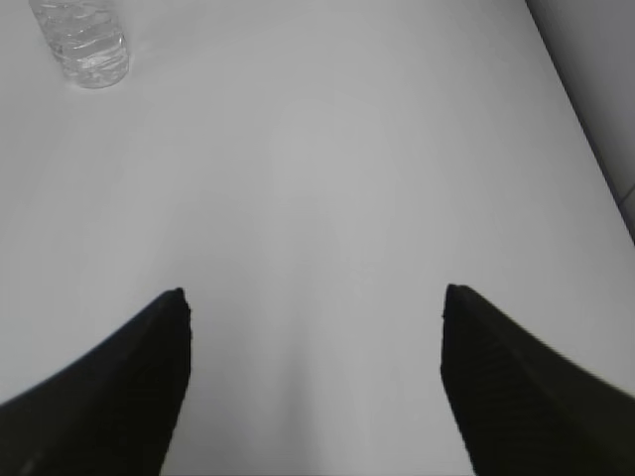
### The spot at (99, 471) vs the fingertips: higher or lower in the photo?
lower

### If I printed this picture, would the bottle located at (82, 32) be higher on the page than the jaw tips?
yes

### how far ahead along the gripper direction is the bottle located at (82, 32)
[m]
approximately 0.391 m

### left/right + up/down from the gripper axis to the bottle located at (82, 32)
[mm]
207 mm to the left and 44 mm up

